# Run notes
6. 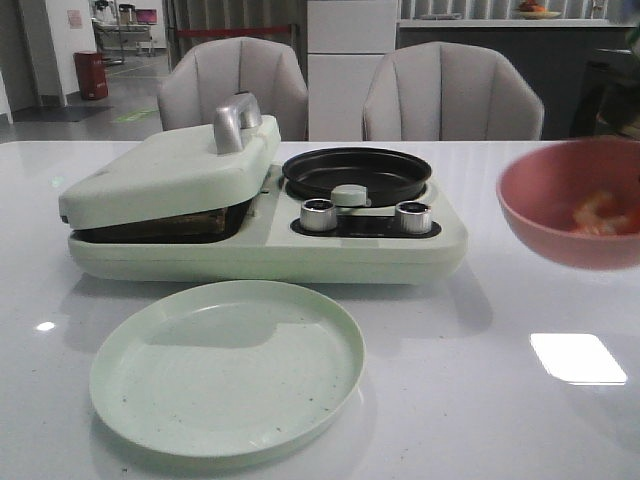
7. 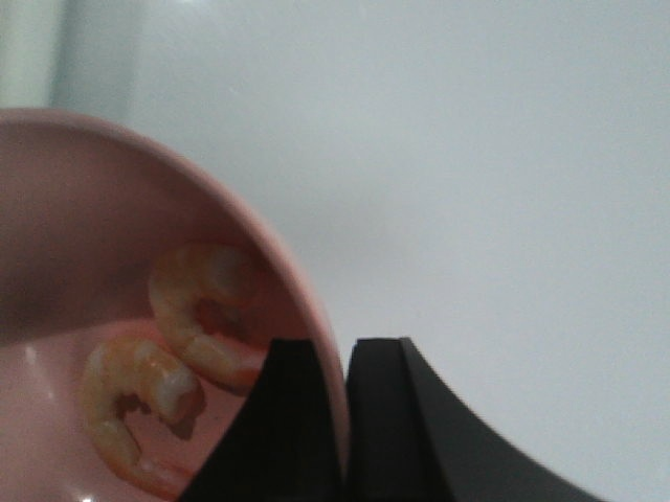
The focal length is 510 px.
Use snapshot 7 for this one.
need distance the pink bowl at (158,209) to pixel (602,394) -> Roughly 8.8 inches
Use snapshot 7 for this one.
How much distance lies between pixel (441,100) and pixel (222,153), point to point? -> Roughly 4.3 inches
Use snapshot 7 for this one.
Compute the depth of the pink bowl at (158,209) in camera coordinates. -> Roughly 6.0 inches
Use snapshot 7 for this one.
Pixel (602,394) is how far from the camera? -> Roughly 9.9 inches
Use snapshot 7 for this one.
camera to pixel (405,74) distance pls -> Roughly 9.9 inches
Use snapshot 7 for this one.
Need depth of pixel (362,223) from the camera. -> Roughly 9.5 inches
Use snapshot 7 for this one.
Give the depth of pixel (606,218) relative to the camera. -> Roughly 10.2 inches
